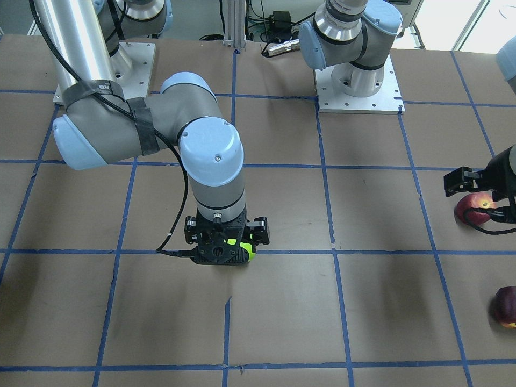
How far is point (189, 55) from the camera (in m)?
1.166
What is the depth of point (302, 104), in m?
1.089
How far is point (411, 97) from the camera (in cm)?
112.6
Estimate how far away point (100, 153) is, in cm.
49.6
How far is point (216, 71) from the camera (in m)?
1.141
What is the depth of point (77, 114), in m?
0.493
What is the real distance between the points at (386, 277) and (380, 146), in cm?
37.5
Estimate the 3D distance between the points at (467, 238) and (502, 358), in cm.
26.5
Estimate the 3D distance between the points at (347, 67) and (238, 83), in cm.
31.6
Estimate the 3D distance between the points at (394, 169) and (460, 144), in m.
0.222
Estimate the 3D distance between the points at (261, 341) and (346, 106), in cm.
68.4
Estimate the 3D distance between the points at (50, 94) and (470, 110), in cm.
121.1
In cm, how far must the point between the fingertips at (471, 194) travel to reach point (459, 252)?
20.4
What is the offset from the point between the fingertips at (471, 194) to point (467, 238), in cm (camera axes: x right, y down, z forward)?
8.6, 10.6, 16.6
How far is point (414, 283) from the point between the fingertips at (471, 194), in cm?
23.4
